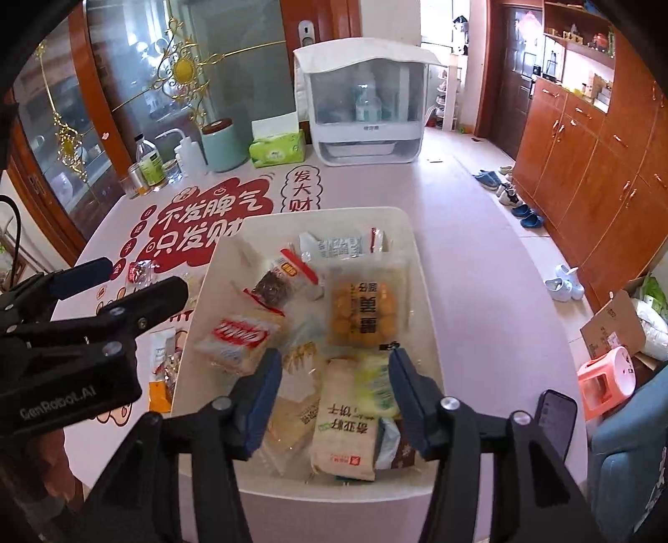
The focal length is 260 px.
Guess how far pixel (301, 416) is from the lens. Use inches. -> 8.6 in
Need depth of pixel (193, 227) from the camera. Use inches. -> 18.2 in
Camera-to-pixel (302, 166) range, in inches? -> 21.9 in
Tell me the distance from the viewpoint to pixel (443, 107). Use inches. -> 88.3 in
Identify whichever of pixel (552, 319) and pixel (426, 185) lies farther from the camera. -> pixel (426, 185)
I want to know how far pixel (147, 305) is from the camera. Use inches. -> 3.5 in
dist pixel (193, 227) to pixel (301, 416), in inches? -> 17.1 in
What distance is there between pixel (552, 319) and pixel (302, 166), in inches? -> 23.5 in
